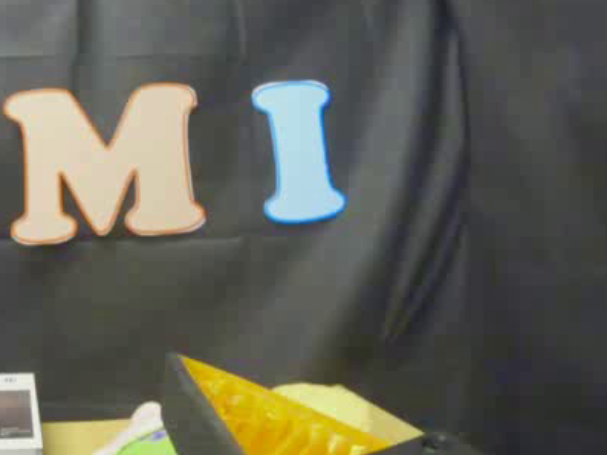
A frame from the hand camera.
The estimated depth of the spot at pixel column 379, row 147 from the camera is 108 centimeters.
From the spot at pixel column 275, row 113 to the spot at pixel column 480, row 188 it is 55 centimeters.
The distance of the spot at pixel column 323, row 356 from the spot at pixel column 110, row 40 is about 85 centimeters.
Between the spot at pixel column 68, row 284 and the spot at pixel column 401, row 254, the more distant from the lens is the spot at pixel column 401, row 254.
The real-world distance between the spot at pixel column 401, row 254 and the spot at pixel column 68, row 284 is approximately 70 centimeters.
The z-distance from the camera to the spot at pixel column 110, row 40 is 86 centimeters.
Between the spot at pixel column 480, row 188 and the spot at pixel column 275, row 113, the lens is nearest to the spot at pixel column 275, row 113.
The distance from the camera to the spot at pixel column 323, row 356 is 103 centimeters.
